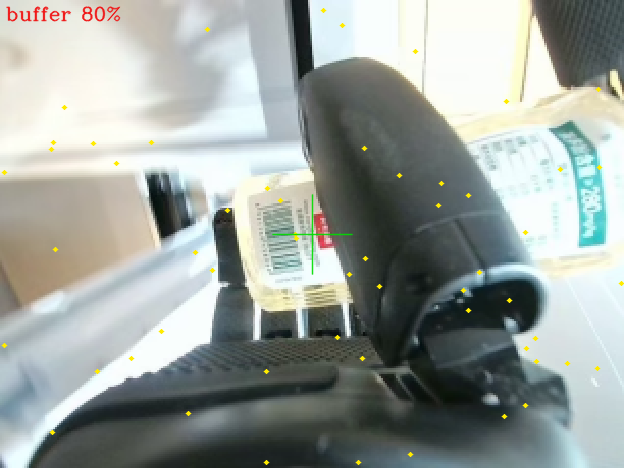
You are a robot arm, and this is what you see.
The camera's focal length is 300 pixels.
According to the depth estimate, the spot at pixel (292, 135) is 33 cm from the camera.
